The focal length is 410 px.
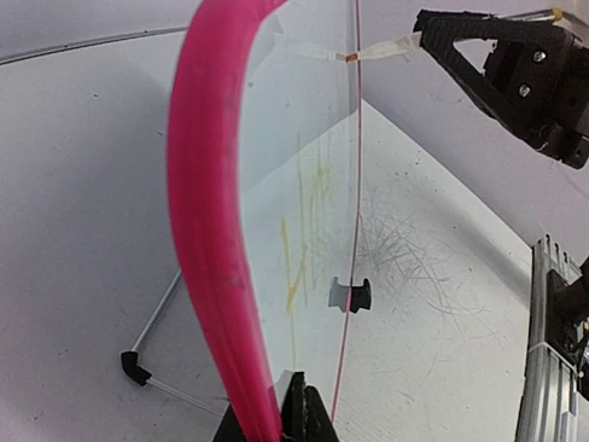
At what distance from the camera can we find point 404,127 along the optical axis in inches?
30.85

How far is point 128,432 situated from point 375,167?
0.493m

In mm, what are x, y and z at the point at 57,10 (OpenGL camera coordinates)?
(-305, 267, -418)

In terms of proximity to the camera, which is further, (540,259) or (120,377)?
(540,259)

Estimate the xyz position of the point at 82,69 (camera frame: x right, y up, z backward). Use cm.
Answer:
(-25.6, 18.1, -42.8)

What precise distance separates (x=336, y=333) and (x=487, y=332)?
23.7 cm

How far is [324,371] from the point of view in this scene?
0.331 metres

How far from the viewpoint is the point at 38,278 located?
0.257 metres

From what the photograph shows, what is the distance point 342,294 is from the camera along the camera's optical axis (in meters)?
0.388

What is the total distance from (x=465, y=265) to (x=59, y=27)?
650 millimetres

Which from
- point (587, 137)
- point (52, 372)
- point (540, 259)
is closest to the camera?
point (587, 137)

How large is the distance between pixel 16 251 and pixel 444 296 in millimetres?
457

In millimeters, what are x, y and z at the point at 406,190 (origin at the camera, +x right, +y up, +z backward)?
(169, 45, -606)

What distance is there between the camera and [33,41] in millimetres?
420

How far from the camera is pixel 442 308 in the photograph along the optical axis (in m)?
0.462

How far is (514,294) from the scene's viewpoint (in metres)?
0.570

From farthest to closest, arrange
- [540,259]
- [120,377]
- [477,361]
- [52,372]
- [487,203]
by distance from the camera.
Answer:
[487,203] → [540,259] → [477,361] → [120,377] → [52,372]

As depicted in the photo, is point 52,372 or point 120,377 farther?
point 120,377

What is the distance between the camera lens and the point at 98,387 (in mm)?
236

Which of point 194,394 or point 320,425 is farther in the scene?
point 194,394

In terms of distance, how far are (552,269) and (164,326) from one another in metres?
0.675

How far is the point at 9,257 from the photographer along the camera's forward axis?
0.831 ft

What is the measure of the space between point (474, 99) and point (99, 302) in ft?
0.923
